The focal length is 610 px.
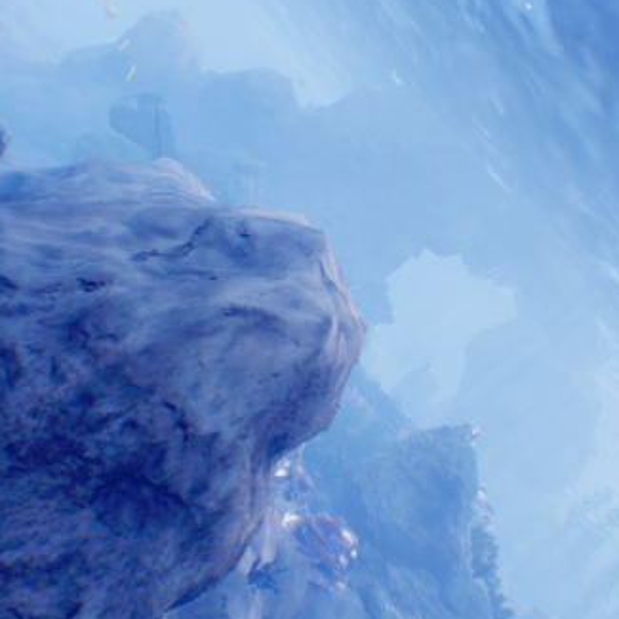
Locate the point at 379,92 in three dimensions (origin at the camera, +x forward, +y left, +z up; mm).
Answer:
(29403, -3599, 10860)

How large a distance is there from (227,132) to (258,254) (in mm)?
22879

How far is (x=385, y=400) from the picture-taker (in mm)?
25111

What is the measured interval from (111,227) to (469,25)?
14805 mm

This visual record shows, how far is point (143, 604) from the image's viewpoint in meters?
5.24

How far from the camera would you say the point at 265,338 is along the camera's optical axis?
5.56m

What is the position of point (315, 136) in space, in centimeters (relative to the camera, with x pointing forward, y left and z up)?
(2829, -38, 822)

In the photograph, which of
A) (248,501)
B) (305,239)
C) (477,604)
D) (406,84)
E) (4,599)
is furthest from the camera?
(406,84)

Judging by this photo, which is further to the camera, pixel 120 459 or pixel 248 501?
pixel 248 501

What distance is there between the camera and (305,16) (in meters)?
36.5

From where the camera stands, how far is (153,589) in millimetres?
5289

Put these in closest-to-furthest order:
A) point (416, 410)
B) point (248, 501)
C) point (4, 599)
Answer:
point (4, 599)
point (248, 501)
point (416, 410)

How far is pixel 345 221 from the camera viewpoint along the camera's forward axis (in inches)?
1184

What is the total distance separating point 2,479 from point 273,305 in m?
2.46

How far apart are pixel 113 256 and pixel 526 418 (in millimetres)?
34746

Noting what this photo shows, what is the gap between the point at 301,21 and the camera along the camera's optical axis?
39.0 meters

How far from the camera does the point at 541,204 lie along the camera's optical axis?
83.0 feet

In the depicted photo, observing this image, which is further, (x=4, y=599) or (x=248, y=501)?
(x=248, y=501)

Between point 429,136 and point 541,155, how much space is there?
8815 millimetres

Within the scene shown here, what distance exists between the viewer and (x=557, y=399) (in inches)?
1408

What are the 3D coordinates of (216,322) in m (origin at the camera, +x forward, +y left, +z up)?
(5.40, 0.77, -0.09)

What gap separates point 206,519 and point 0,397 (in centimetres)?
193

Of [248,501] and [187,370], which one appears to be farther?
[248,501]
